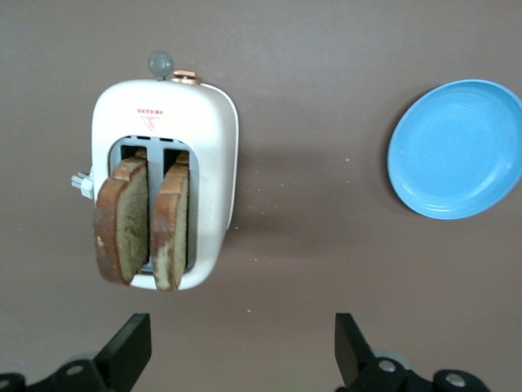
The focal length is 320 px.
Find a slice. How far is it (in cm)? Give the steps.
Location: (122, 203)
Edge pixels: (121, 162), (121, 282)
Span in pixels = 282 - 162 = 120 px
Real span ≈ 10.8 cm
Distance from the camera = focal length · real span / span in pixels = 320 · 10.8 / 120 = 28.8 cm
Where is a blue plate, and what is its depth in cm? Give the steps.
Location: (455, 149)
Edge pixels: (454, 82), (454, 218)
Span in pixels = 218 - 82 = 136 px
Real span ≈ 19.8 cm
Distance from the camera = focal length · real span / span in pixels = 320 · 19.8 / 136 = 46.6 cm
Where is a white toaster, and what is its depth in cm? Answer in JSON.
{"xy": [171, 114], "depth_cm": 29.2}
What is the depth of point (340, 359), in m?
0.136
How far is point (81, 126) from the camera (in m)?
0.453
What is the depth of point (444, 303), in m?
0.546
